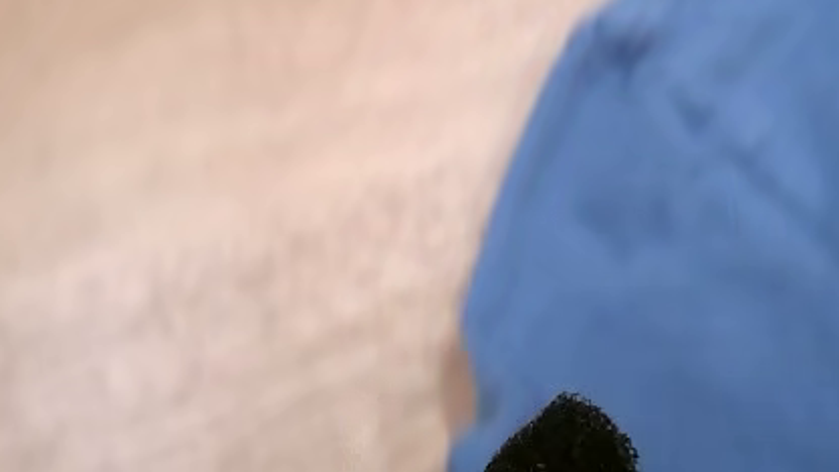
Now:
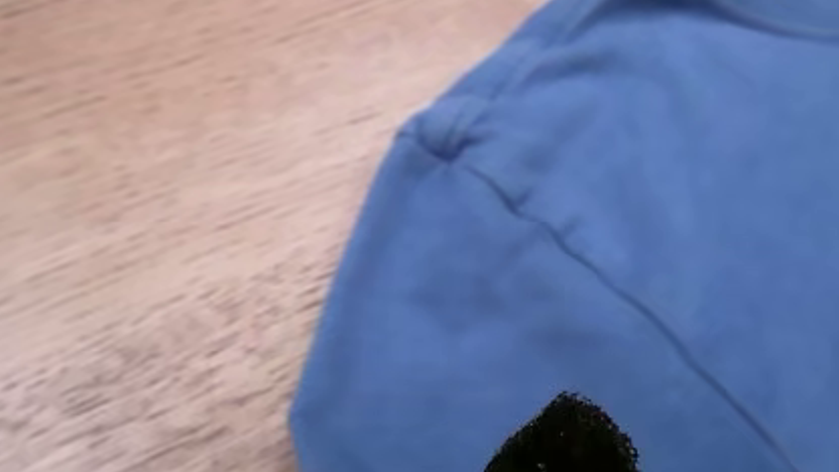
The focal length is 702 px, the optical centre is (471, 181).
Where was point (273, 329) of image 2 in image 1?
[438, 229]
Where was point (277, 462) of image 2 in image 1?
[440, 362]
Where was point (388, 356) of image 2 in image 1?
[558, 267]
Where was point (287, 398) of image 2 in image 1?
[452, 299]
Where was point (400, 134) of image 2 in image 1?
[575, 32]
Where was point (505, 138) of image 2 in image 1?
[691, 43]
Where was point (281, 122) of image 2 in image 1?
[445, 11]
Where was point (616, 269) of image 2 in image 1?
[810, 198]
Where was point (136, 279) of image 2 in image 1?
[302, 165]
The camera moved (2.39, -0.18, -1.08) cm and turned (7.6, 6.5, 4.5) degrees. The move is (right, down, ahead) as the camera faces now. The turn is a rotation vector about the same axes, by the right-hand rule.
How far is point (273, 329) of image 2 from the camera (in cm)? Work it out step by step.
In image 1: (438, 229)
Lens distortion: small
Without the rotation = (438, 229) rotated by (-7.6, -6.5, -4.5) degrees = (364, 331)
Disparity in x = 364 - 273 = 91 px
Pixels from centre = 364 - 471 = -107 px
Depth = (focal length * move right - pixels from centre * move ahead) / disparity = (702 * 2.39 - (-107) * (-1.08)) / 91 = (1677.78 - 115.56) / 91 = 1562.22 / 91 = 17.2 cm
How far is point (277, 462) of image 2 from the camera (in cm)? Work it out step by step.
In image 1: (440, 362)
Lens distortion: small
Without the rotation = (440, 362) rotated by (-7.6, -6.5, -4.5) degrees = (375, 473)
Disparity in x = 375 - 277 = 98 px
Pixels from centre = 375 - 471 = -96 px
Depth = (focal length * move right - pixels from centre * move ahead) / disparity = (702 * 2.39 - (-96) * (-1.08)) / 98 = (1677.78 - 103.68) / 98 = 1574.1 / 98 = 16.1 cm
